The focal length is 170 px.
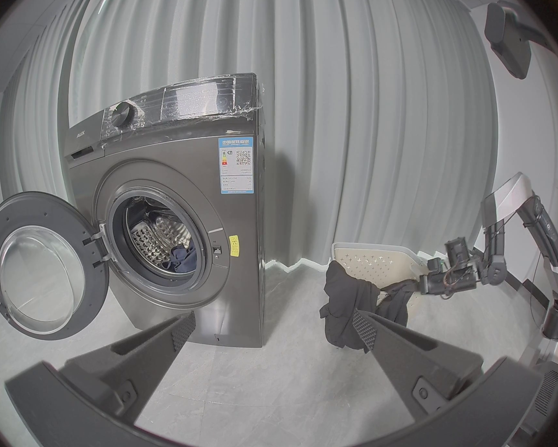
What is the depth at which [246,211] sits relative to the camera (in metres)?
0.351

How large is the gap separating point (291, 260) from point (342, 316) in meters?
0.629

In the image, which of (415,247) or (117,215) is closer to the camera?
(117,215)

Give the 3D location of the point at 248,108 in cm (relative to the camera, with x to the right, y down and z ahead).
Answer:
(-5.3, -20.8, 26.6)

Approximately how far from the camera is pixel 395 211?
1.049 meters

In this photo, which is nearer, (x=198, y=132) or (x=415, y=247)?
(x=198, y=132)

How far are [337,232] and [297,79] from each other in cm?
91.6

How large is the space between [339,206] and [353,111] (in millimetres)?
565

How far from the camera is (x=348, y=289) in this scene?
445 mm

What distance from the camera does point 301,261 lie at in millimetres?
1155

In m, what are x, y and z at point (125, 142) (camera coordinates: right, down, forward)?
(-0.343, -0.187, 0.270)

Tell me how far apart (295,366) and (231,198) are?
24.84 inches

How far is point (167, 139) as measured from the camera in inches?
11.05

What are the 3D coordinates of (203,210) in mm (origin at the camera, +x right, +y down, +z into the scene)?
(-168, -29, 353)

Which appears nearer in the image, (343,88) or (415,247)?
(343,88)

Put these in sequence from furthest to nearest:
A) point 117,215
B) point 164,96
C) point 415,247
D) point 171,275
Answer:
point 415,247, point 171,275, point 117,215, point 164,96

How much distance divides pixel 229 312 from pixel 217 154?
1.463ft

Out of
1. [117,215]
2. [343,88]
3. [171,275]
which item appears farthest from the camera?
[343,88]

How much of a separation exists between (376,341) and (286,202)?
88.5 cm

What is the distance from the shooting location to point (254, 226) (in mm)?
366

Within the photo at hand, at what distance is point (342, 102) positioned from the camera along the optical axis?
729mm

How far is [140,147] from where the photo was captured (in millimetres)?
279

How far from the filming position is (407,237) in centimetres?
116.3
